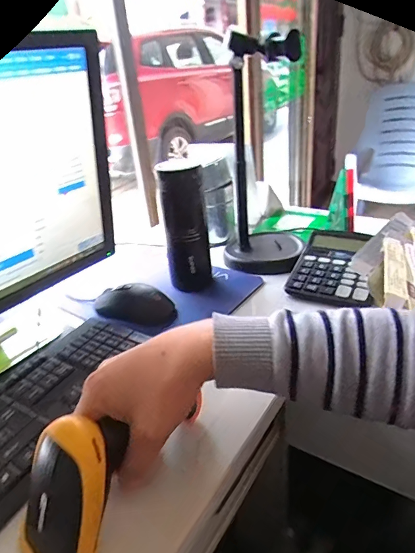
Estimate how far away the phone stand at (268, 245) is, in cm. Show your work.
Endpoints: (263, 38), (263, 275)
Physical size ≈ 35.1 cm
Size in the image = 275 − 38 = 237 px
Focal length ≈ 390 px
Distance from the camera = focal length × physical size ÷ size in the image = 390 × 35.1 ÷ 237 = 57.8 cm
